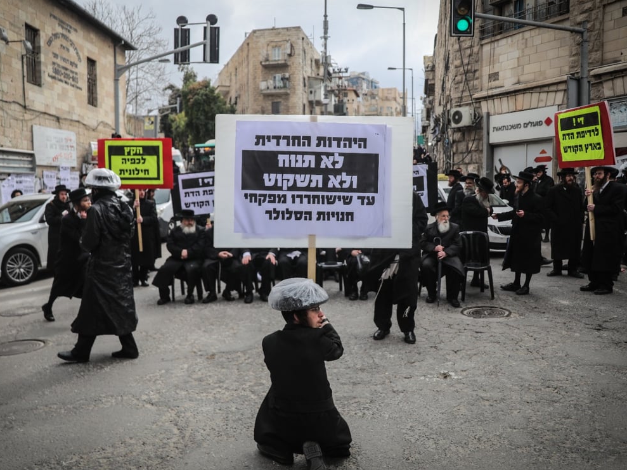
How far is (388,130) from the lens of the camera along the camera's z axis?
14.0 feet

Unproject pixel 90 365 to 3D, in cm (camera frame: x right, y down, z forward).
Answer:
(-226, 133, 587)

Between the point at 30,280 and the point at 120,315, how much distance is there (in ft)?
21.5

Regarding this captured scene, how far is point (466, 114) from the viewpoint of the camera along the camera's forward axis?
72.0ft

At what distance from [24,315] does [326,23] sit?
52.9m

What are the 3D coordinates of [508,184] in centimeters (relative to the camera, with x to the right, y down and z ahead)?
(505, -130, 1501)

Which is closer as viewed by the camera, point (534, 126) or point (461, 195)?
point (461, 195)

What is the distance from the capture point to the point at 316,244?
425cm

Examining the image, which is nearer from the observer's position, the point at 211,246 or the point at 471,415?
the point at 471,415

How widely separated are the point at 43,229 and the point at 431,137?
155ft

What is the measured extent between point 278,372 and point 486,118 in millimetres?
19874

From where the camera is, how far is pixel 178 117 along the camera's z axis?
51321 millimetres

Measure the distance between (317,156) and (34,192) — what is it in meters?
18.5

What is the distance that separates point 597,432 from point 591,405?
0.55 metres

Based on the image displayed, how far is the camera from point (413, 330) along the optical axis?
21.4 feet

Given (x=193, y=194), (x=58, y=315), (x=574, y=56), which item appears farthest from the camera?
(x=574, y=56)

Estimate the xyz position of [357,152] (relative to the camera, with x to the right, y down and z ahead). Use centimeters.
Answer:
(32, -61, 425)

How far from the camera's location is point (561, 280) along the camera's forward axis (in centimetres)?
1022

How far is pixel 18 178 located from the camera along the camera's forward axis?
18.6 m

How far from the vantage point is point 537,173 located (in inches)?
485

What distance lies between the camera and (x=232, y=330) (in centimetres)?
727

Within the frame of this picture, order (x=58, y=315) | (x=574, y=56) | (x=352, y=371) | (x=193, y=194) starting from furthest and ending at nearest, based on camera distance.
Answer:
(x=574, y=56), (x=193, y=194), (x=58, y=315), (x=352, y=371)

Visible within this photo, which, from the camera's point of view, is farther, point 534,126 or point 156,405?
point 534,126
